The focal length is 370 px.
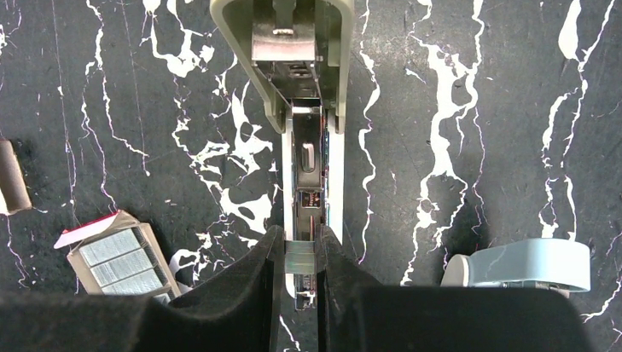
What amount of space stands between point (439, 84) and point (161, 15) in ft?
0.449

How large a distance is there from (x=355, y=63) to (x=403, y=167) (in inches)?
2.21

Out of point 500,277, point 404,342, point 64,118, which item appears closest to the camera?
point 404,342

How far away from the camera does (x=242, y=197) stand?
196 millimetres

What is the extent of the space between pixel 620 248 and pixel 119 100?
27.0 centimetres

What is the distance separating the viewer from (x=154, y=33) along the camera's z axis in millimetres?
182

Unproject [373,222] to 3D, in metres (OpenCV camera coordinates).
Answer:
(0.033, 0.024, 0.194)

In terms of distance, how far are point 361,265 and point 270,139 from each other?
0.083 m

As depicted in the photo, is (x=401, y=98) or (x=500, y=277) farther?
(x=401, y=98)

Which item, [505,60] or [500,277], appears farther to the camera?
[505,60]

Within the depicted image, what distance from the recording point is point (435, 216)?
0.191 meters

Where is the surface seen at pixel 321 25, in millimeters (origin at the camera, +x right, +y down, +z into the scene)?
(2, -32, 80)

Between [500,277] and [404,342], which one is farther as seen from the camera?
[500,277]

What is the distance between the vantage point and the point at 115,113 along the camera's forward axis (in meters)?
0.191

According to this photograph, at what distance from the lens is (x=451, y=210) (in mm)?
189

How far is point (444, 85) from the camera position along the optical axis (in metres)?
0.177

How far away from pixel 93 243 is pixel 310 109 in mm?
149

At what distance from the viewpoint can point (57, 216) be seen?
20.6 cm

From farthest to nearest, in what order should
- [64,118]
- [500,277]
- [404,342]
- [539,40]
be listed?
[64,118]
[539,40]
[500,277]
[404,342]

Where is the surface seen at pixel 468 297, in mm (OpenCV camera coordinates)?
(14, 11, 33)

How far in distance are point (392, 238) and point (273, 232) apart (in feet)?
0.272

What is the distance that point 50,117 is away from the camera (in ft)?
0.637

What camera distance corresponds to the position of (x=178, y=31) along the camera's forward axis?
180mm
